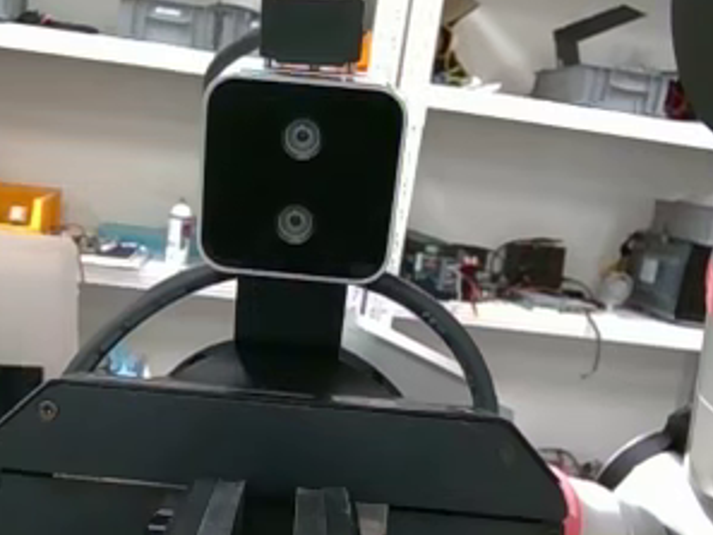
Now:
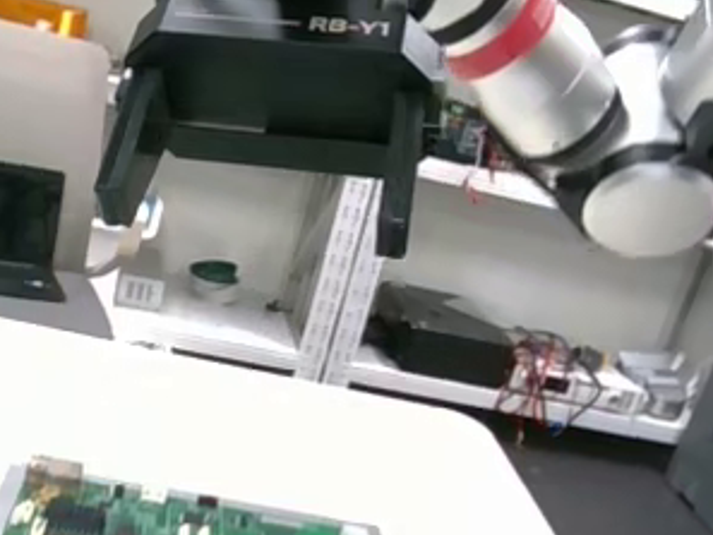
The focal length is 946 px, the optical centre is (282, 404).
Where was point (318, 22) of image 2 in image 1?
moved
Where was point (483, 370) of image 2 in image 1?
hidden
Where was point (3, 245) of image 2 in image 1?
out of view
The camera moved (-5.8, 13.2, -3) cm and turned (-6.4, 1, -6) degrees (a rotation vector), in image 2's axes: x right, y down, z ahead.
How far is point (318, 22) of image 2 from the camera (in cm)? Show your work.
In image 1: it moved, so can't triangulate
Estimated depth ≈ 34.1 cm
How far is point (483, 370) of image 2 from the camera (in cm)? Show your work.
In image 1: hidden, so can't triangulate
Estimated depth ≈ 291.0 cm
